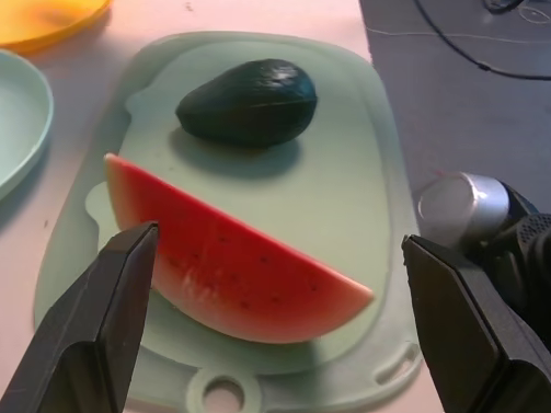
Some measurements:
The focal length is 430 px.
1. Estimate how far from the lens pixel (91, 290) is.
The camera is 8.7 cm from pixel (91, 290).
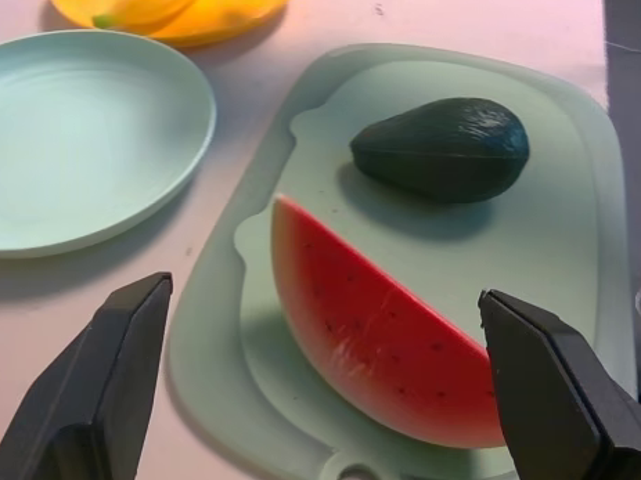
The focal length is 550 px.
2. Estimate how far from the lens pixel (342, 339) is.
The camera is 20.4 cm from pixel (342, 339).
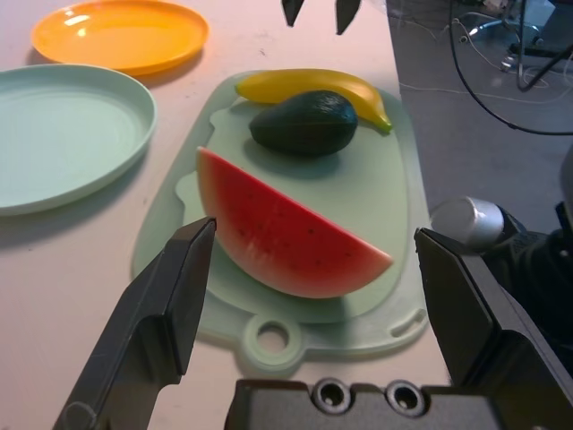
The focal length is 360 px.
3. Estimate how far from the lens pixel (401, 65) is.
The camera is 219.7 cm from pixel (401, 65).
